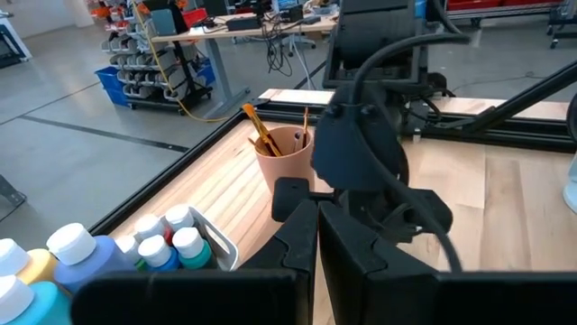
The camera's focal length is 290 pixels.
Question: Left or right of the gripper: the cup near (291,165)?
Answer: Left.

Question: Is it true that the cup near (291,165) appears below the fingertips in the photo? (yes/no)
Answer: No.

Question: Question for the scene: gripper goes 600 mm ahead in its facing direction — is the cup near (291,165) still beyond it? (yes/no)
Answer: No.

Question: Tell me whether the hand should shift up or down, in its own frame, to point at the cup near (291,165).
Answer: Down.

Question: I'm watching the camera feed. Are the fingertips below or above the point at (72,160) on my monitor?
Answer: Below.

